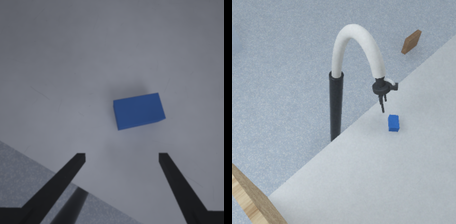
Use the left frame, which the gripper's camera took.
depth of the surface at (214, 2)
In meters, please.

0.305 m

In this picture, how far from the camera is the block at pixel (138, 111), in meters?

0.191 m

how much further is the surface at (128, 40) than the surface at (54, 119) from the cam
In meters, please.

0.042 m

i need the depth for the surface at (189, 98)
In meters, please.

0.237 m

